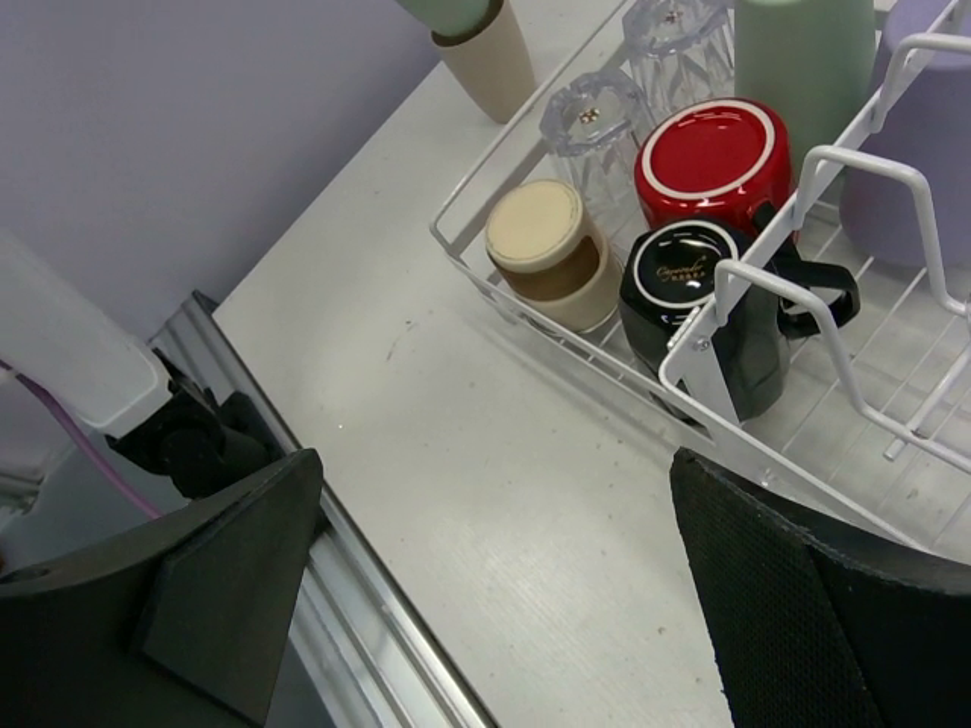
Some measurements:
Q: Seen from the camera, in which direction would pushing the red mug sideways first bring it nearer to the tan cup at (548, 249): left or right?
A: left
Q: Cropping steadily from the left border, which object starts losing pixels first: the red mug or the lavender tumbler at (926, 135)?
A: the red mug
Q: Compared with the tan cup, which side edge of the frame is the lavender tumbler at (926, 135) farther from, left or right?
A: left
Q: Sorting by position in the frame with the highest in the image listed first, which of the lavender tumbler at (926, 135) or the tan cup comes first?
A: the lavender tumbler
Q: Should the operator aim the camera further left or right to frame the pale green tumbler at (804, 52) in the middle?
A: right
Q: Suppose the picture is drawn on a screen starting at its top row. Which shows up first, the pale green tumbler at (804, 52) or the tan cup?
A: the pale green tumbler
